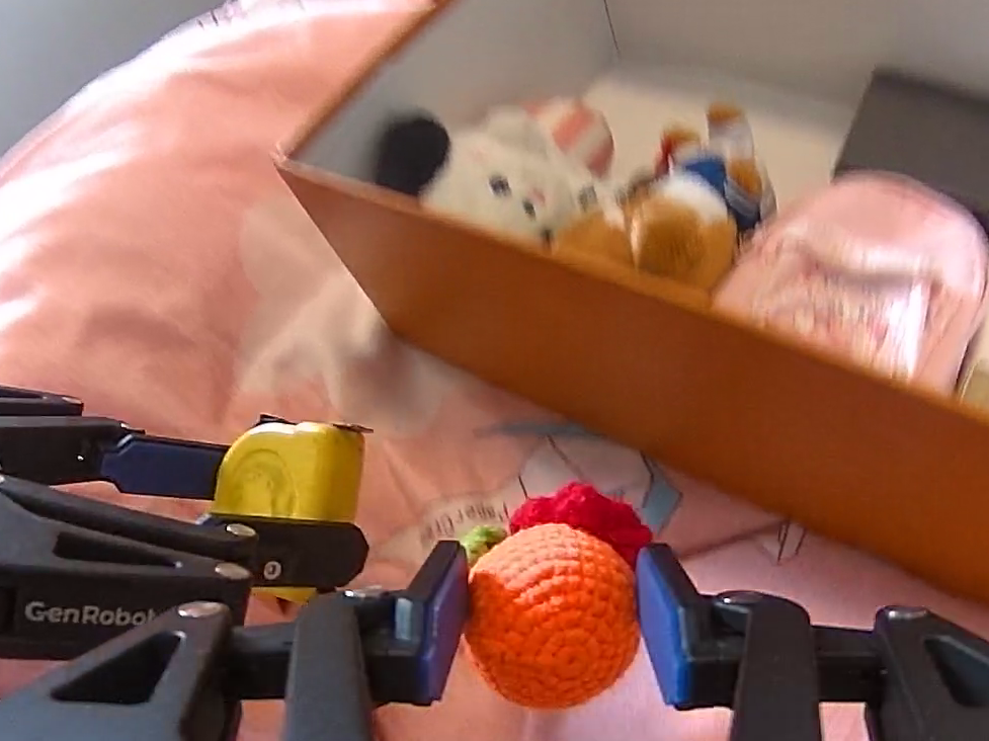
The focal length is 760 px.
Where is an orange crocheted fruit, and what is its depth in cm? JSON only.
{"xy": [554, 615], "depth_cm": 11.8}
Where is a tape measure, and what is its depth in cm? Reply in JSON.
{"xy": [291, 474], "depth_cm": 18.7}
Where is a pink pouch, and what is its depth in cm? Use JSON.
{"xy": [862, 276], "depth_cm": 22.8}
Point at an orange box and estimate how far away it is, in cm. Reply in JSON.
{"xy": [771, 438], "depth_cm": 19.5}
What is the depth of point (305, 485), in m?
0.185
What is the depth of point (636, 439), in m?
0.246
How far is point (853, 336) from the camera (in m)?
0.214
